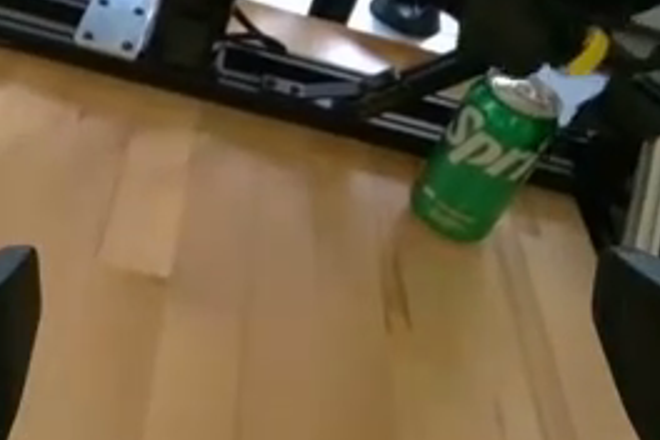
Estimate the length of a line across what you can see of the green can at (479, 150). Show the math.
Physical span ≈ 6.1 cm
Endpoints: (447, 130), (525, 178)
Span in pixels = sqrt((525 - 447)^2 + (178 - 130)^2) = 92 px
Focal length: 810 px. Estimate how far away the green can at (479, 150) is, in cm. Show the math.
Depth = focal length * physical span / span in pixels = 810 * 6.1 / 92 = 53.7 cm
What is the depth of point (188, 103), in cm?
63.2
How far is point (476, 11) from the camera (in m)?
0.472
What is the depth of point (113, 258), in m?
0.494
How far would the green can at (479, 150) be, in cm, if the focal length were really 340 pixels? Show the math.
Depth = focal length * physical span / span in pixels = 340 * 6.1 / 92 = 22.5 cm
